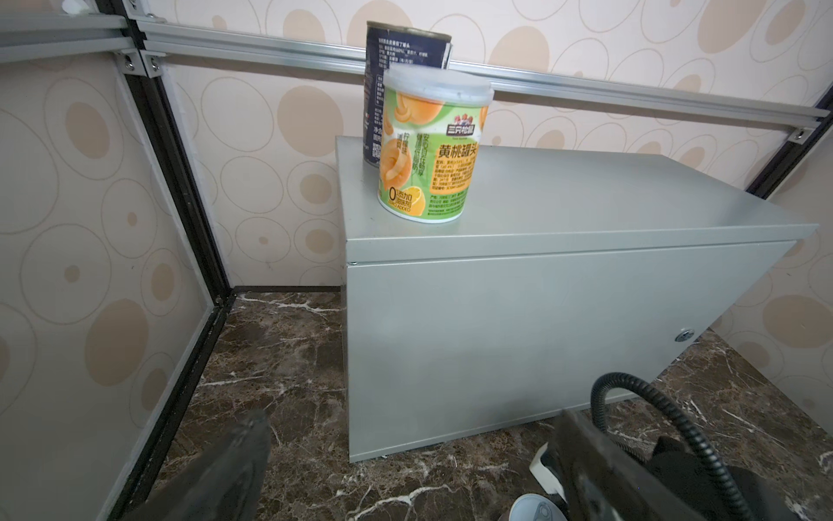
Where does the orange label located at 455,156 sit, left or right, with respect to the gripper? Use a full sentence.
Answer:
Compared with the jaws, the orange label located at 455,156 is off to the right.
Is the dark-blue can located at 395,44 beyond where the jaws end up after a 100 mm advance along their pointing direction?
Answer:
Yes
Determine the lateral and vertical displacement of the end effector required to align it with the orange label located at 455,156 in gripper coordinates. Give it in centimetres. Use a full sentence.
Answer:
The in-plane displacement from the gripper axis to the orange label located at 455,156 amounts to 3.2 cm right and 5.8 cm up.
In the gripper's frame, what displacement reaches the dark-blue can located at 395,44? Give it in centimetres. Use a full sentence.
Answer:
Using the gripper's own axes, the move from the fingertips to the dark-blue can located at 395,44 is 1.0 cm left, 12.7 cm up and 21.4 cm forward.
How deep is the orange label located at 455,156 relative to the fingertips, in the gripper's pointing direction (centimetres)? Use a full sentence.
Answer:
Along where the gripper points, the separation between its tips and the orange label located at 455,156 is 14.5 cm.
